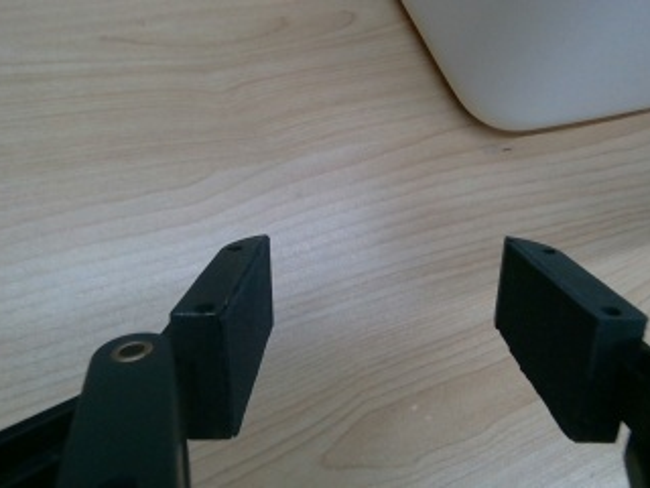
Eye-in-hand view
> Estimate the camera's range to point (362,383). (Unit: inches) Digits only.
6.8
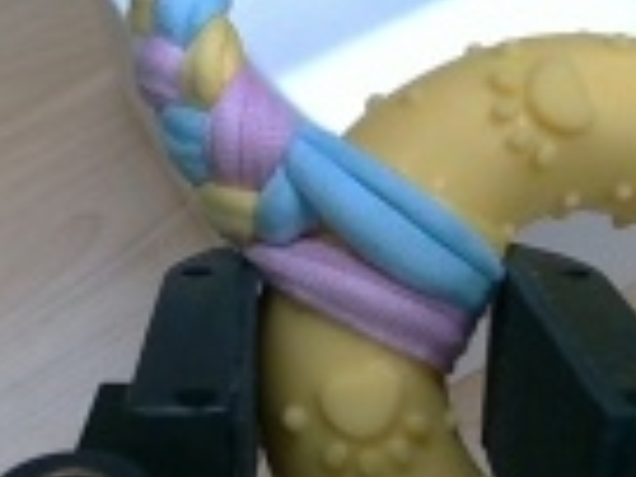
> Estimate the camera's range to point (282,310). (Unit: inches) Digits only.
3.5
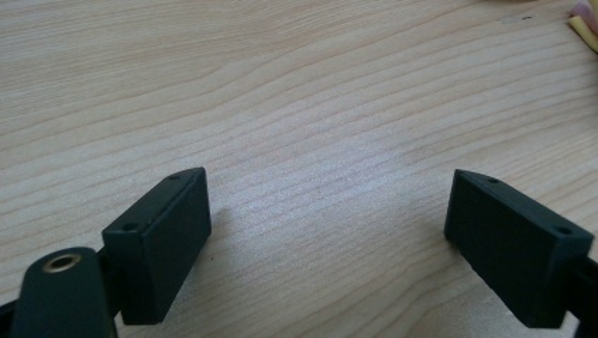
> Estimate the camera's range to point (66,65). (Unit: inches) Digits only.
5.4
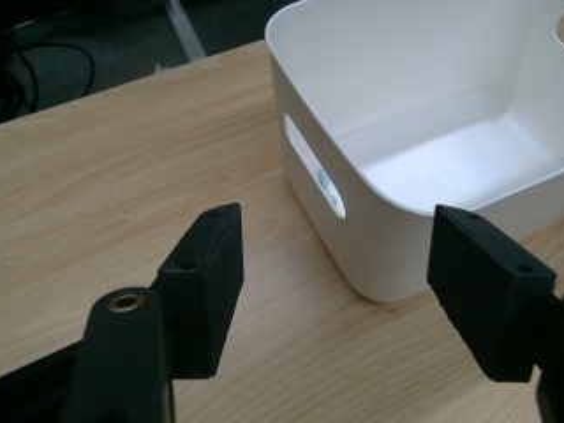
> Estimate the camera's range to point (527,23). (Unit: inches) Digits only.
13.1
